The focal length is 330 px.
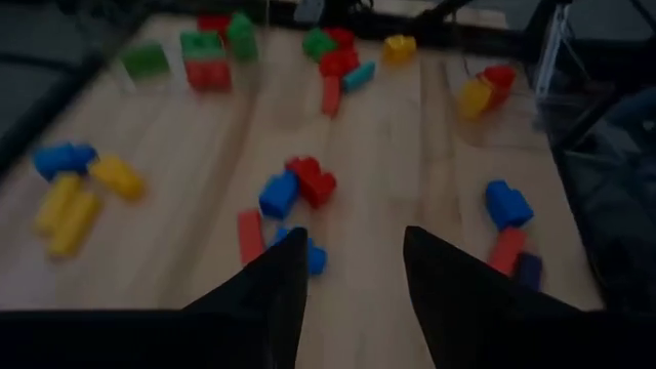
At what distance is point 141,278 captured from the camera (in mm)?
348

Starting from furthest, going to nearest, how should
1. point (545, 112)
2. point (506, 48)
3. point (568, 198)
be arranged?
point (506, 48) → point (545, 112) → point (568, 198)

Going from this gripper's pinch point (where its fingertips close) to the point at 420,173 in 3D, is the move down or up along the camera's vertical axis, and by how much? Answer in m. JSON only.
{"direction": "up", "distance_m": 0.038}

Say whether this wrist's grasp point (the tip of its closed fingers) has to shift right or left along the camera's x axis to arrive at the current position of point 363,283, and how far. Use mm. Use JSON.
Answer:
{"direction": "right", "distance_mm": 26}

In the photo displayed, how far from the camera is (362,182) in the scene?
43.9 centimetres

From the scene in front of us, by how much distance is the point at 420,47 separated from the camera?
63.2cm

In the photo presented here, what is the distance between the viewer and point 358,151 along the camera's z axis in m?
0.471

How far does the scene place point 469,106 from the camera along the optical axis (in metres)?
0.503

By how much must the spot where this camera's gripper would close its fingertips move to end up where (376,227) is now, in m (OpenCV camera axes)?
(0.046, 0.029, 0.292)

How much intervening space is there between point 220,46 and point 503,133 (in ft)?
1.550

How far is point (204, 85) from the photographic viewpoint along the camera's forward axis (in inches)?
20.20

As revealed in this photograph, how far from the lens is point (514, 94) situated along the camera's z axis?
568 millimetres

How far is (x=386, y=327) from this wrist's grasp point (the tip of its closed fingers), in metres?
0.262

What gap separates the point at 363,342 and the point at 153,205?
0.289 m

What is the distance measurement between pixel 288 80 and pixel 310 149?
154mm

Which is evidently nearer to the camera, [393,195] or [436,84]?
[393,195]

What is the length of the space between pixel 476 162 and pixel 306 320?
0.320 meters

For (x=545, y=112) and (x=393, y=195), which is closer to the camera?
(x=393, y=195)

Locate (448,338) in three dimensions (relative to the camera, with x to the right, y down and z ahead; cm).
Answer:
(2.7, 3.5, 7.6)

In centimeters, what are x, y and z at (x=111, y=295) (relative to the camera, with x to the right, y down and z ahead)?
(-22.4, 11.1, 33.6)

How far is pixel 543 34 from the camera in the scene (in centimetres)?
57.2

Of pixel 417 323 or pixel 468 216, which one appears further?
pixel 468 216

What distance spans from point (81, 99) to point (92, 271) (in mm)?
292

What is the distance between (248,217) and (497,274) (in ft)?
1.103

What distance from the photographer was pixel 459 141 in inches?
19.47

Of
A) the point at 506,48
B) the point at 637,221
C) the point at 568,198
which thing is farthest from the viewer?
the point at 637,221

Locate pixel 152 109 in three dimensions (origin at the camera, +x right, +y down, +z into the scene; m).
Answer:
(-0.267, -0.117, 0.494)
